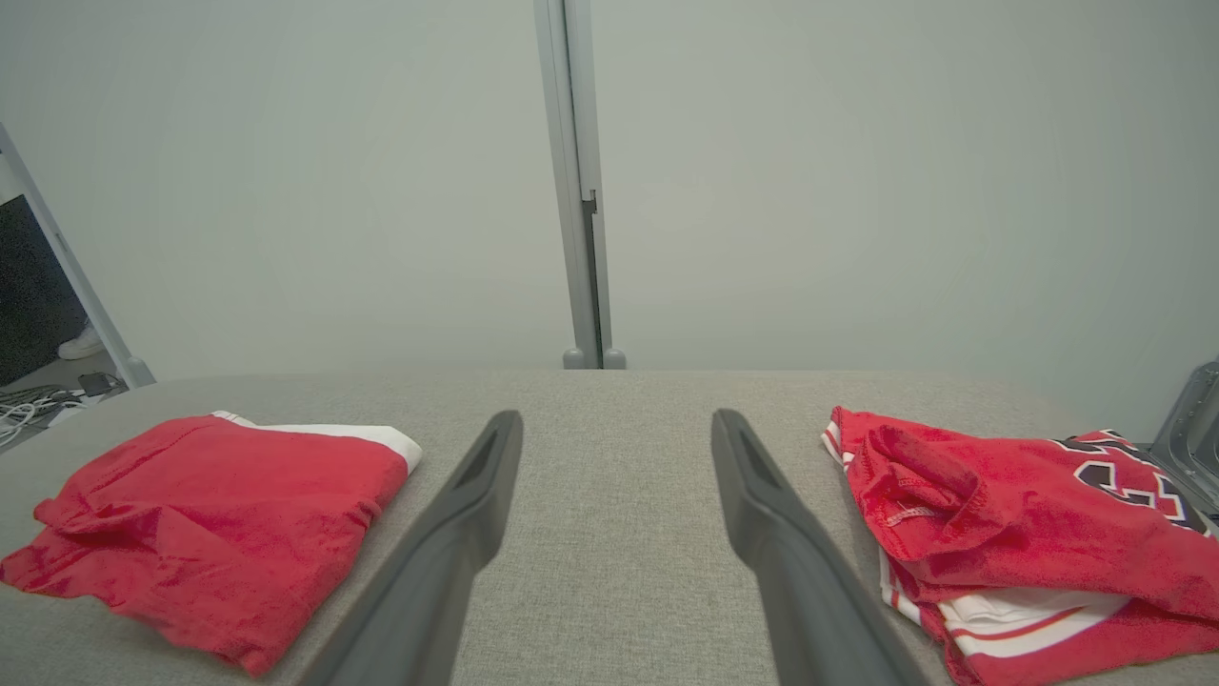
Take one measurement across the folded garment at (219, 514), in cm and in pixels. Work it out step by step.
True span: about 16.1 cm
Endpoints: (86, 465), (352, 563)
Span in the image = sqrt((352 - 86)^2 + (563 - 465)^2) = 283 px
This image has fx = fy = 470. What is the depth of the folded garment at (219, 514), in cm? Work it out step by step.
Distance from the camera = focal length * true span / span in the image = 470 * 16.1 / 283 = 26.7 cm
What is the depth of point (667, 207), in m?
0.711
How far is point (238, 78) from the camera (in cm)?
69.6
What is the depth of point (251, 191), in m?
0.784
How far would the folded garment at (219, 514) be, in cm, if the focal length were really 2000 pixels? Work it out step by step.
Distance from the camera = focal length * true span / span in the image = 2000 * 16.1 / 283 = 113.8 cm
